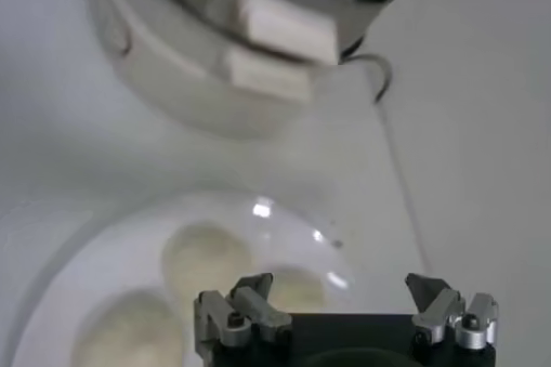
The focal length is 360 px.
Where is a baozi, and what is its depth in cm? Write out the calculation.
Pixel: (204, 256)
Opposite edges: (167, 288), (234, 236)
Size in the image = √((234 − 167)² + (288 − 236)²) = 85 px
Physical size ≈ 8.2 cm
Distance from the camera = focal length × physical size ÷ size in the image = 360 × 8.2 ÷ 85 = 34.7 cm
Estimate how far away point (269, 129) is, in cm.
46.6
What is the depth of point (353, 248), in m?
0.467
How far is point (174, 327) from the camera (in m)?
0.316
